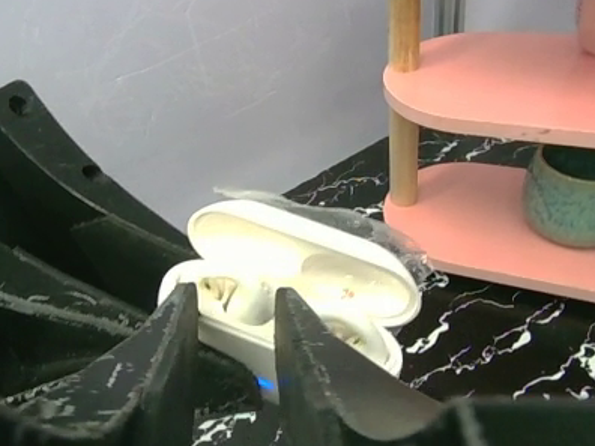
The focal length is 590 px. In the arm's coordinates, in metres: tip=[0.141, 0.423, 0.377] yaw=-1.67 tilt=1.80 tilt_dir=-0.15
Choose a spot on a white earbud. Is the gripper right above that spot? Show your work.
White earbud: at (223, 296)
Going straight down, the gripper lands at: (234, 305)
Error right in the picture: about -0.002 m
Error up in the picture: about 0.004 m
Picture right, in the arm's axes = (cos(yaw), sin(yaw)) = (cos(-1.67), sin(-1.67)) = (-0.099, -0.995)
Picture up, in the arm's axes = (-sin(yaw), cos(yaw)) = (0.995, -0.099)
Move = error right * picture right + error up * picture up = -0.002 * (-0.099, -0.995) + 0.004 * (0.995, -0.099) = (0.004, 0.002) m
Goal = tip + move = (0.141, 0.423) + (0.004, 0.002) = (0.145, 0.425) m
Length of the move = sqrt(0.004^2 + 0.002^2) = 0.004 m
Lined up (within 0.02 m)? 0.004 < 0.02, so yes
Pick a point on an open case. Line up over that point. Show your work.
Open case: at (313, 266)
Going straight down, the gripper lands at: (234, 305)
Error right in the picture: about 0.021 m
Error up in the picture: about 0.010 m
Picture right, in the arm's axes = (cos(yaw), sin(yaw)) = (cos(-1.67), sin(-1.67)) = (-0.099, -0.995)
Picture up, in the arm's axes = (-sin(yaw), cos(yaw)) = (0.995, -0.099)
Move = error right * picture right + error up * picture up = 0.021 * (-0.099, -0.995) + 0.010 * (0.995, -0.099) = (0.008, -0.022) m
Goal = tip + move = (0.141, 0.423) + (0.008, -0.022) = (0.149, 0.401) m
Length of the move = sqrt(0.008^2 + (-0.022)^2) = 0.023 m
Lined up to begin with (within 0.02 m)? 0.023 >= 0.02, so no
